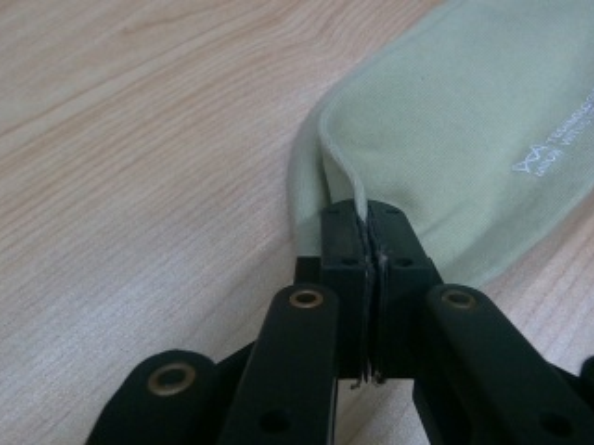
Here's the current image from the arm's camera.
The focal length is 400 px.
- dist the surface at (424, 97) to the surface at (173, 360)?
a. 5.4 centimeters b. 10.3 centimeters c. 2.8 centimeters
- b. 10.3 centimeters
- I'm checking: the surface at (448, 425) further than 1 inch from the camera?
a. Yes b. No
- a. Yes
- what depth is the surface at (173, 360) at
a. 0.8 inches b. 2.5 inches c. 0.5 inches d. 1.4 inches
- b. 2.5 inches
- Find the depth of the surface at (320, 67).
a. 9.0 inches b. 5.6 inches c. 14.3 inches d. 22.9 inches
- b. 5.6 inches
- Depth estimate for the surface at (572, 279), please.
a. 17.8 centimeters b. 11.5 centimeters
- b. 11.5 centimeters
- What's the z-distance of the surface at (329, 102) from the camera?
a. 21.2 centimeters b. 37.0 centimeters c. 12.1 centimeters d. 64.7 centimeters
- c. 12.1 centimeters
